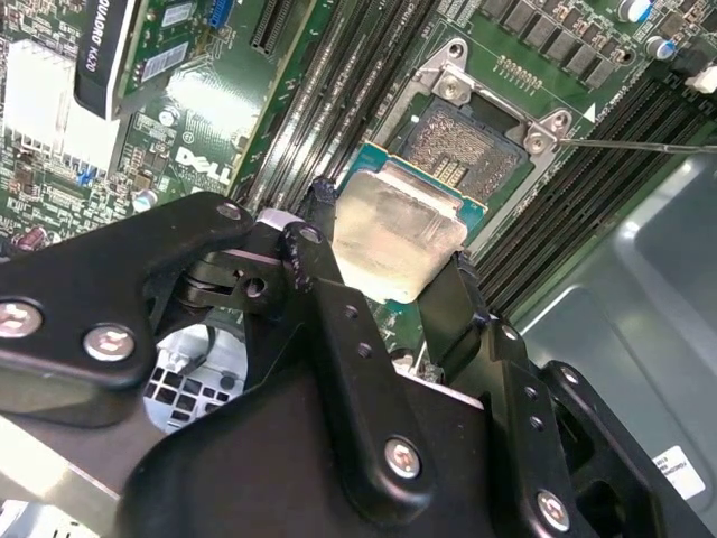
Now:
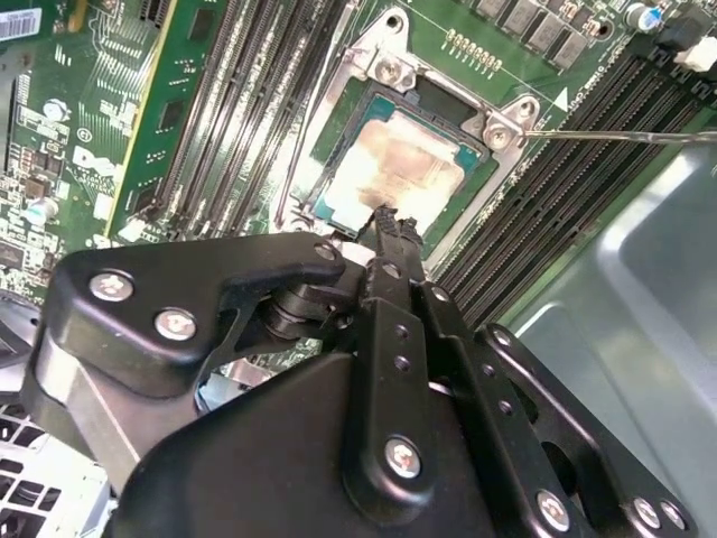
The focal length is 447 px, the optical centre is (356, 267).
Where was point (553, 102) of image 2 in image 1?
[583, 115]
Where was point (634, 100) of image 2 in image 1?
[651, 114]
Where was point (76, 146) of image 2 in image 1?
[180, 146]
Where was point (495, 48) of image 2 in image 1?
[537, 71]
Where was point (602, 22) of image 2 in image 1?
[626, 51]
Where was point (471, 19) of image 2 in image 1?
[518, 47]
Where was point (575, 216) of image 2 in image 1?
[597, 211]
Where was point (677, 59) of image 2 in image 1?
[687, 83]
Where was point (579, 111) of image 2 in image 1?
[604, 123]
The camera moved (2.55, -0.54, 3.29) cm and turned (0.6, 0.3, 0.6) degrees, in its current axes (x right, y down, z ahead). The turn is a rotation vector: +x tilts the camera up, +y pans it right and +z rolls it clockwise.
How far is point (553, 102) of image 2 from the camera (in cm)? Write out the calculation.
In image 1: (583, 115)
Lens distortion: small
With the camera's turn undone = (583, 115) rotated by (-0.6, -0.3, -0.6) degrees = (578, 118)
Disparity in x = 578 − 553 = 25 px
Pixels from centre = 578 − 356 = 222 px
Depth = (focal length × move right − pixels from centre × move ahead) / disparity = (447 × 2.55 − 222 × 3.29) / 25 = (1139.85 − 730.38) / 25 = 409.47 / 25 = 16.4 cm
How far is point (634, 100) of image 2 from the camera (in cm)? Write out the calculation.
In image 1: (651, 114)
Lens distortion: small
With the camera's turn undone = (651, 114) rotated by (-0.6, -0.3, -0.6) degrees = (645, 117)
Disparity in y = 117 − 100 = 17 px
Pixels from centre = 117 − 267 = -150 px
Depth = (focal length × move down − pixels from centre × move ahead) / disparity = (447 × (-0.54) − (-150) × 3.29) / 17 = (-241.38 − (-493.5)) / 17 = 252.12 / 17 = 14.8 cm
